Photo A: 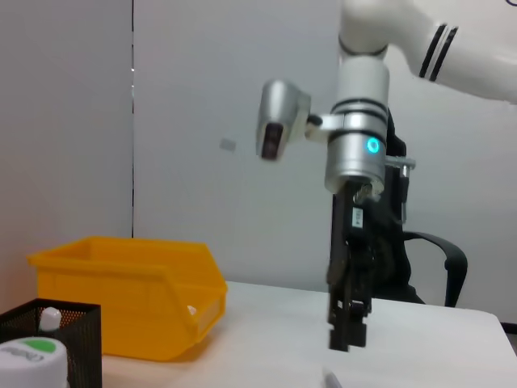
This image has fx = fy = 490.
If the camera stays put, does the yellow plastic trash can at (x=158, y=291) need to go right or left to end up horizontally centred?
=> right
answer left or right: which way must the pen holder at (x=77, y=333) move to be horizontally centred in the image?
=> right
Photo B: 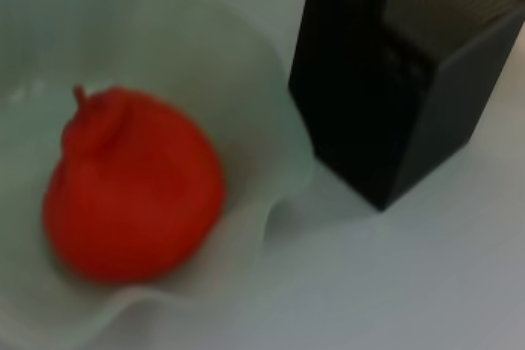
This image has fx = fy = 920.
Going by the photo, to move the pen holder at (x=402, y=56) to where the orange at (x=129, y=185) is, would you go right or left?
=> left
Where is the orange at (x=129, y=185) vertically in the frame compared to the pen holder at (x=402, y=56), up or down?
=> down
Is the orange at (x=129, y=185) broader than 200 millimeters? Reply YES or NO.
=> NO
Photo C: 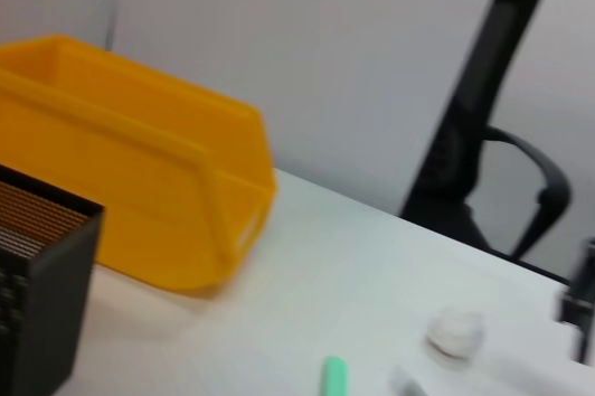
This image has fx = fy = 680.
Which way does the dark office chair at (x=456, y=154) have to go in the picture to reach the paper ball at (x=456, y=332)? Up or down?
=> down
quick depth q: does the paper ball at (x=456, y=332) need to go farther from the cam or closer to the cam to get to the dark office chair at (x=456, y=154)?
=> farther
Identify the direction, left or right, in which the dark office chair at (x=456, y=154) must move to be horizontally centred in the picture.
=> left
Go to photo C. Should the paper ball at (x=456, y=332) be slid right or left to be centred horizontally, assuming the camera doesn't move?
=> left
